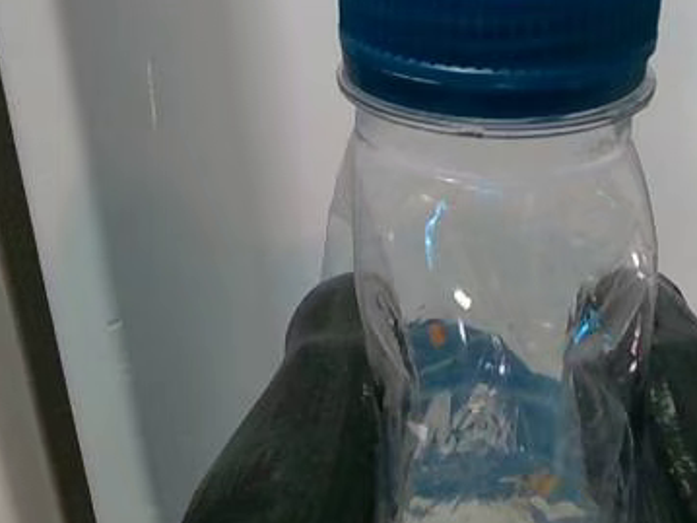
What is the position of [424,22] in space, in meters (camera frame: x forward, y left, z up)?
(0.062, -0.006, 0.019)

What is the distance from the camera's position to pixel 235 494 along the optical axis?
0.065m

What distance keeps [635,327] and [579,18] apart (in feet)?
0.096

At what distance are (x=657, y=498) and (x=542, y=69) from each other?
0.038m

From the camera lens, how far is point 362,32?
0.220ft

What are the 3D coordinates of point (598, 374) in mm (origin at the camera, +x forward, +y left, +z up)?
(71, -23, -10)

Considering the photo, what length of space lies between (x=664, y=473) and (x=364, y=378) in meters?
0.027

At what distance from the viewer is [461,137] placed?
67mm

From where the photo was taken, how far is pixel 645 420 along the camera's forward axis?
0.069m

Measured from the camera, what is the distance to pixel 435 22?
0.062m

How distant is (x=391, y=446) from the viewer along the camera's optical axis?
0.074 m

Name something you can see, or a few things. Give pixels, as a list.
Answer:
- clear plastic bottle (497, 401)

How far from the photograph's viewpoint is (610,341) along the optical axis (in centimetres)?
7.1

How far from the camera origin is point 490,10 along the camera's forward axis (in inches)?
2.35
